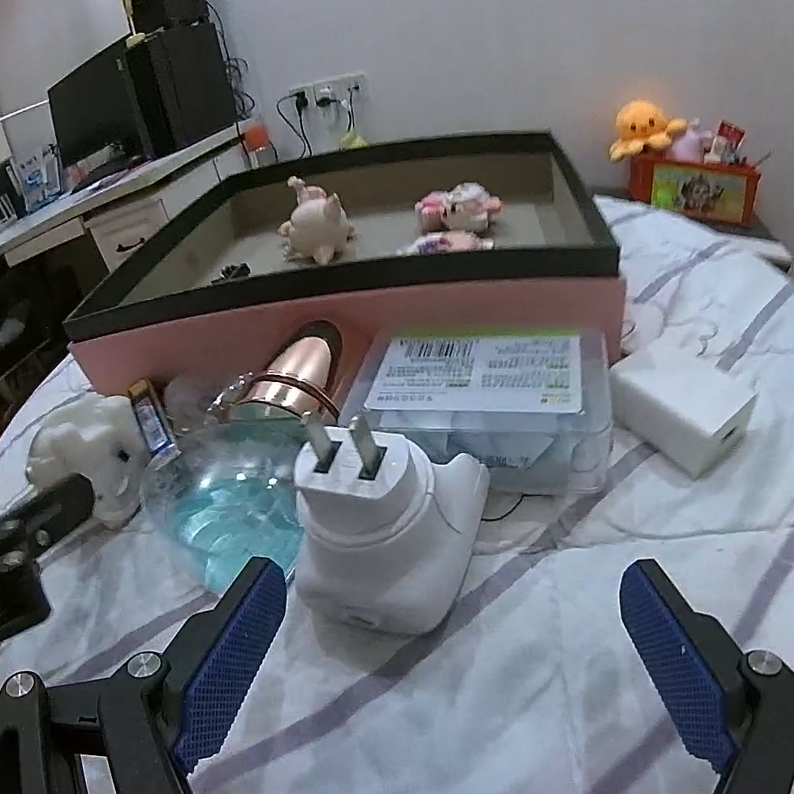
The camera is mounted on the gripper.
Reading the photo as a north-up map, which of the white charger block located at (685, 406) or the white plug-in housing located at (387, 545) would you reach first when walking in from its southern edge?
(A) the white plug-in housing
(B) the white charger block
A
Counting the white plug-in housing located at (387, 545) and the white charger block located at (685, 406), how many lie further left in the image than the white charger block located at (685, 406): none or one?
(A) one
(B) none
A
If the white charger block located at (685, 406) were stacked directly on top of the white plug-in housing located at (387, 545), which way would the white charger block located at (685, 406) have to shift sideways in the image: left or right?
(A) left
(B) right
A
